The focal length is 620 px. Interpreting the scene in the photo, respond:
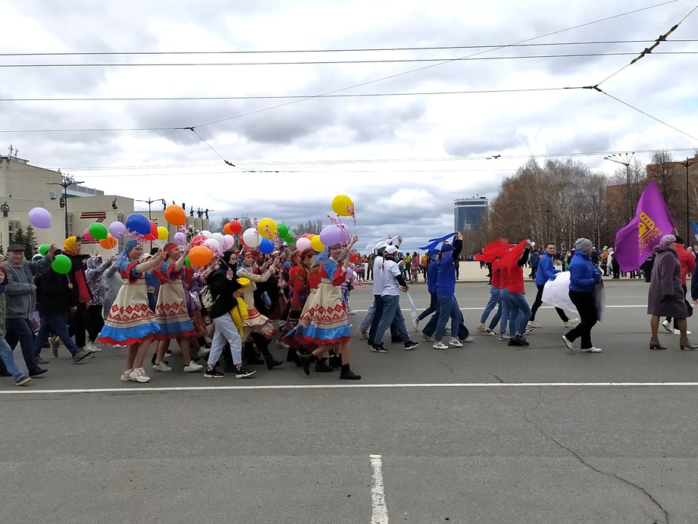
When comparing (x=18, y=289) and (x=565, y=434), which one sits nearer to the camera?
(x=565, y=434)

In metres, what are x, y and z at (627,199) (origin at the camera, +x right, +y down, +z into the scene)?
(28.84, -6.50, 63.55)

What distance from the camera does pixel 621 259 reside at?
35.3ft

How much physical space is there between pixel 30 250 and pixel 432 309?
63697 millimetres

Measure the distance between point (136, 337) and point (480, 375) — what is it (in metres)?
4.35

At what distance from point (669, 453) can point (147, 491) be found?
3894 mm

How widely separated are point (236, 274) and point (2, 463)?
12.5 ft

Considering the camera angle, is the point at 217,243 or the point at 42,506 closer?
the point at 42,506

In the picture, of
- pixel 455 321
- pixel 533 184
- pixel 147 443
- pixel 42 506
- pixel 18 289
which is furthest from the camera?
pixel 533 184

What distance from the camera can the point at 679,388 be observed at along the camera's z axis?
6840mm

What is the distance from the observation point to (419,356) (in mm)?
9177

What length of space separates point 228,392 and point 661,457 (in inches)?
177

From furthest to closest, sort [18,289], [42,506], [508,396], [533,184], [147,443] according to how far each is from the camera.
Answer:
[533,184], [18,289], [508,396], [147,443], [42,506]

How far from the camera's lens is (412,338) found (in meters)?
11.2

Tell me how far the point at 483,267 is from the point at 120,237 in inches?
1341

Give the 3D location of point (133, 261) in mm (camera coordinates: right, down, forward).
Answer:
(-2810, -9, 8033)

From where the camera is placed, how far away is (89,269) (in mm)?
10386

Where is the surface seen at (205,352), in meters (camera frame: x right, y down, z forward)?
(-2.22, 1.39, 9.51)

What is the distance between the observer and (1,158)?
71288mm

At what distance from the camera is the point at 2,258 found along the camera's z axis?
839cm

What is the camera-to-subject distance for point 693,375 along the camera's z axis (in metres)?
7.47

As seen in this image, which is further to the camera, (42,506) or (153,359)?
(153,359)

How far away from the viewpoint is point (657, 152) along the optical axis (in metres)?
64.1
